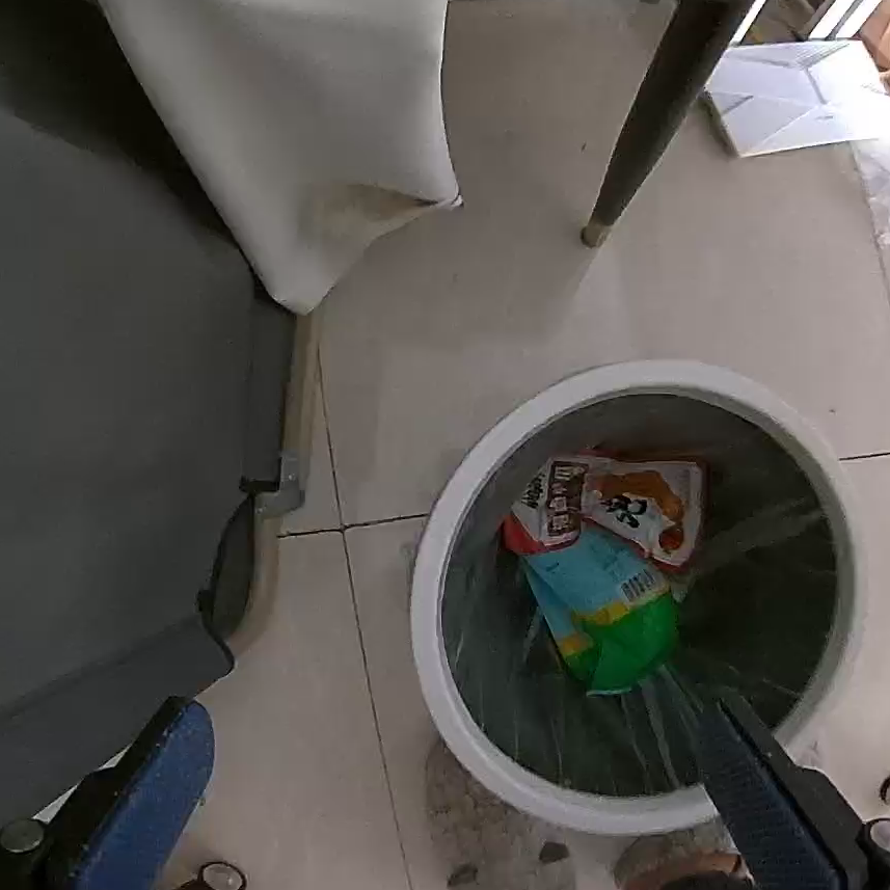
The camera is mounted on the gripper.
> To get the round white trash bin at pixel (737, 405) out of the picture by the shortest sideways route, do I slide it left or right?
Right
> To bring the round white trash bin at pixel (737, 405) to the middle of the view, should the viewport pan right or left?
Right
